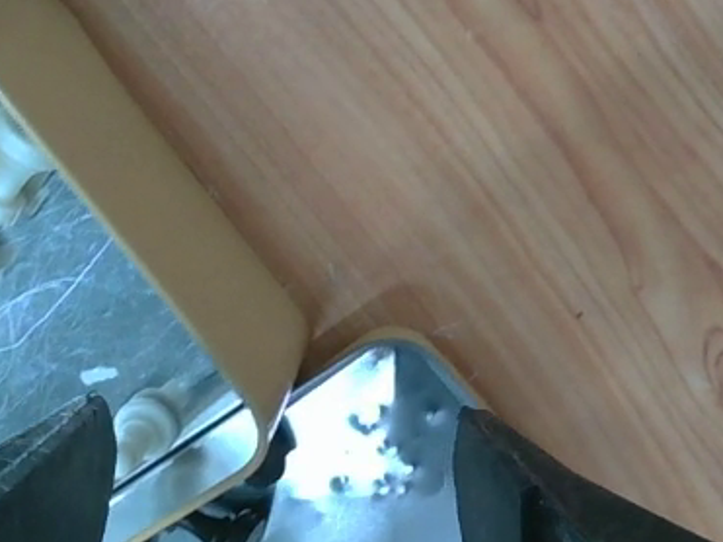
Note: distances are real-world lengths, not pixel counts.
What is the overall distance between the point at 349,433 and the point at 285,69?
0.09 meters

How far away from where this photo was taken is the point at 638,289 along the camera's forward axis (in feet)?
0.62

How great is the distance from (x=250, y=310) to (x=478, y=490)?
0.240 feet

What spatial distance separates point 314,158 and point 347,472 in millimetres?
80

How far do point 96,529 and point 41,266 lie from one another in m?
0.09

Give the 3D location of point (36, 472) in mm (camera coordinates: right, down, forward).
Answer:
(-42, 26, 104)

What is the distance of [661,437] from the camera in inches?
7.86

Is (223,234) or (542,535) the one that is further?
(223,234)

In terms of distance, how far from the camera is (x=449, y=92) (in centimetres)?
18.1

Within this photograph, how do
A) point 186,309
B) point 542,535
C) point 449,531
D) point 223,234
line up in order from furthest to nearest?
point 449,531 > point 223,234 > point 186,309 > point 542,535

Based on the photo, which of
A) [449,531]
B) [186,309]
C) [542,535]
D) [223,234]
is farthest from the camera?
[449,531]

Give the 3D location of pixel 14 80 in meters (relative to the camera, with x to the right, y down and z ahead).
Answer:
(-0.062, -0.034, 0.147)

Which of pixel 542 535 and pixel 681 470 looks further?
pixel 681 470

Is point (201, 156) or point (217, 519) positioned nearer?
point (201, 156)

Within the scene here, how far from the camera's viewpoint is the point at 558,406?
200 mm

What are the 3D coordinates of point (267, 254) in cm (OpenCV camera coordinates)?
(-2.2, -0.4, 19.6)

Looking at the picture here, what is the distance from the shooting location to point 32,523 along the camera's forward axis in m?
0.10

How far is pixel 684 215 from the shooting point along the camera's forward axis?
0.602 ft

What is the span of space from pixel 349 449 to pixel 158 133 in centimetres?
8.9

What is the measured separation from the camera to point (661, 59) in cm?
17.5

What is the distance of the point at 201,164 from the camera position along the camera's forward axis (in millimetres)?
191

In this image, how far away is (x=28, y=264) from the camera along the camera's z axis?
19.7cm

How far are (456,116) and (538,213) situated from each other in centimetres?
2.8
